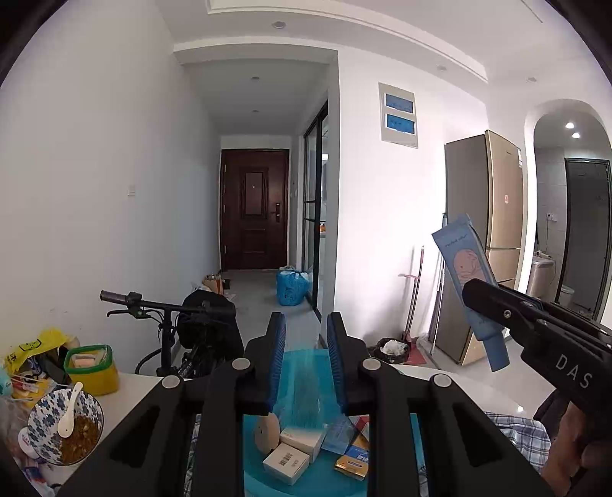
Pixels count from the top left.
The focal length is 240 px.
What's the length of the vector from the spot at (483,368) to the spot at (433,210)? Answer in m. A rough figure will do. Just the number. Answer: 1.4
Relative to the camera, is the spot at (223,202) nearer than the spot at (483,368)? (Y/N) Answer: N
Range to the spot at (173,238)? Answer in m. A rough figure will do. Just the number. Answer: 1.8
